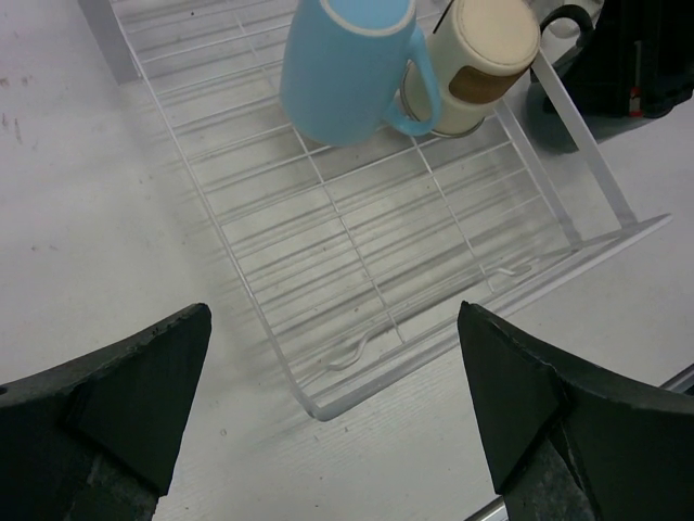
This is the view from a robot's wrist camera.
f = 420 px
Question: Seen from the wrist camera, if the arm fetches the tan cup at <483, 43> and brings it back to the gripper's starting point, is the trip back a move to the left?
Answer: Yes.

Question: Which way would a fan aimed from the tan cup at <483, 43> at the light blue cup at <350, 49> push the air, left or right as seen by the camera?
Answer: Left.

